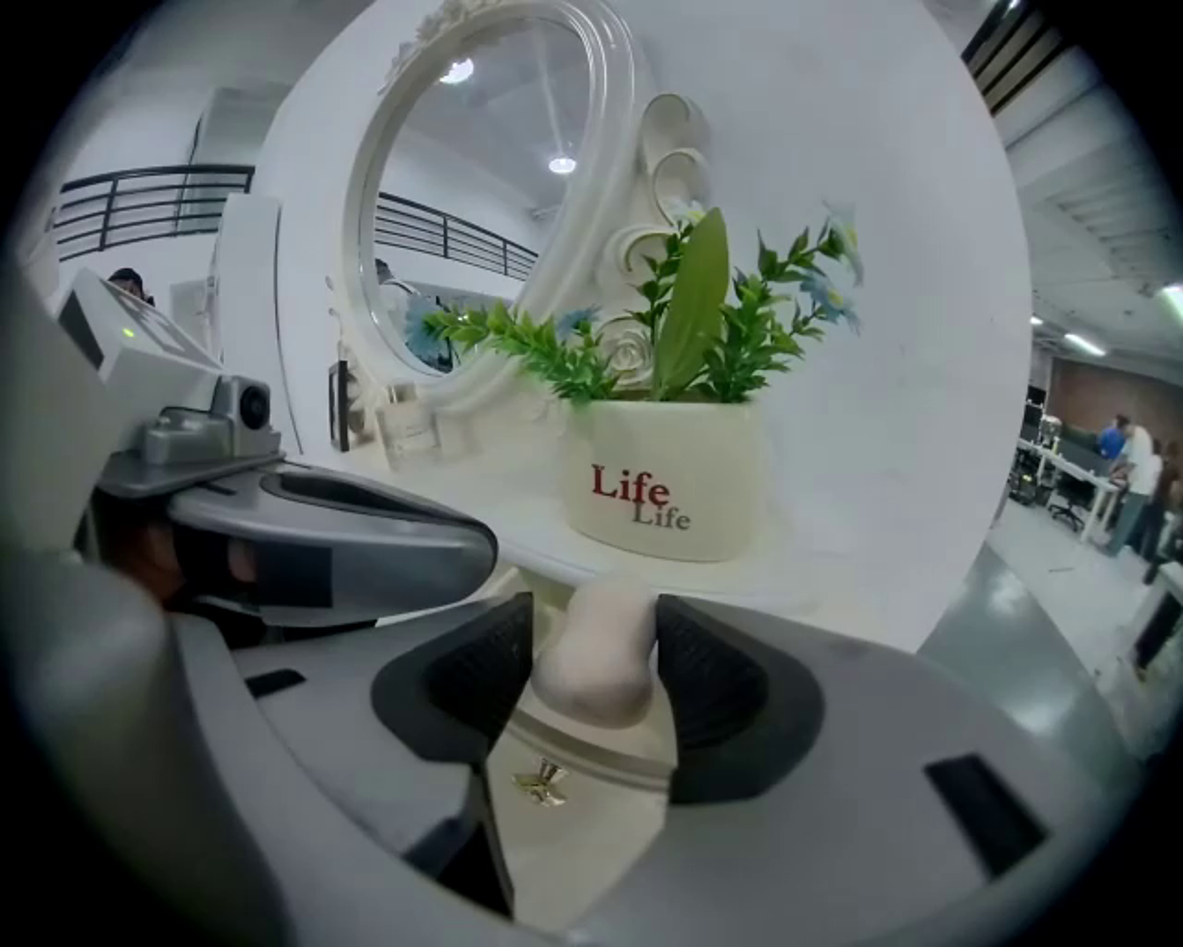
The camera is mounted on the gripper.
[request] Figure out the length of the plant pot located at 658,478.
A) 0.180 metres B) 0.557 metres C) 0.316 metres D) 0.102 metres
[reply] D
